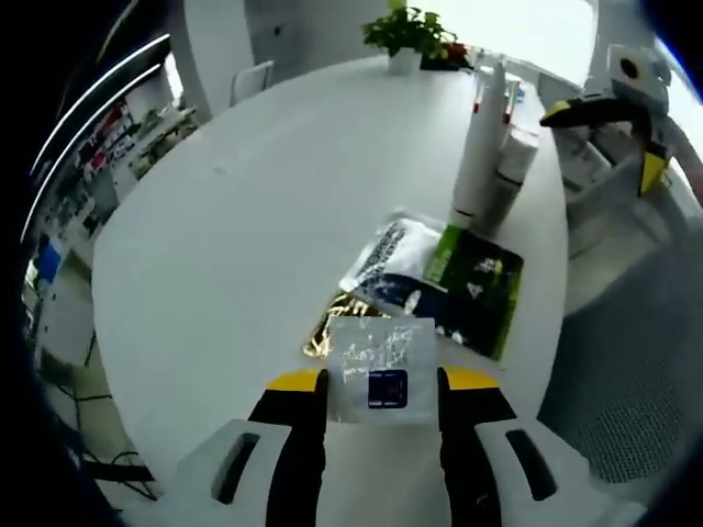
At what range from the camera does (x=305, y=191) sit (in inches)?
11.12

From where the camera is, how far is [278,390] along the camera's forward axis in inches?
3.12

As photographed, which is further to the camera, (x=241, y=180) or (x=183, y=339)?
(x=241, y=180)

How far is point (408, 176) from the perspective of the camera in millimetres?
287

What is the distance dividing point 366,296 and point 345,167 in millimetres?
201

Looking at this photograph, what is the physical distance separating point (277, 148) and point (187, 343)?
0.352m

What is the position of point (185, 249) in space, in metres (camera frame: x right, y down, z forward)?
(-0.270, -0.030, 0.251)

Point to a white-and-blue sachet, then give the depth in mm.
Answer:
[395, 258], 220 mm

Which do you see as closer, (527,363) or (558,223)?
(527,363)

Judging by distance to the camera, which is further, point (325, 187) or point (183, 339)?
point (325, 187)

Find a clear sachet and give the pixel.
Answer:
(378,368)

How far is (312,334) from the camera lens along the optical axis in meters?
0.188

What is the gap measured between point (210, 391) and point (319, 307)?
14.1 centimetres

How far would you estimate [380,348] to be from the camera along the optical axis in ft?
0.429

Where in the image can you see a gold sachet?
(323, 324)

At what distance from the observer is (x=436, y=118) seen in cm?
40.1

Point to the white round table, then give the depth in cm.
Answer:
(221, 240), 25.1 cm

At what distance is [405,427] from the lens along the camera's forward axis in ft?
0.478

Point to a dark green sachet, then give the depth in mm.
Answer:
[477, 286], 200 mm

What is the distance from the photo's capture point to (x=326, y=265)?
0.222 meters

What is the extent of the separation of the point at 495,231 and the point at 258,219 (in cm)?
27.9

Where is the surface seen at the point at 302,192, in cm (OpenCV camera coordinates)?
(-9.3, -10.2, 28.2)
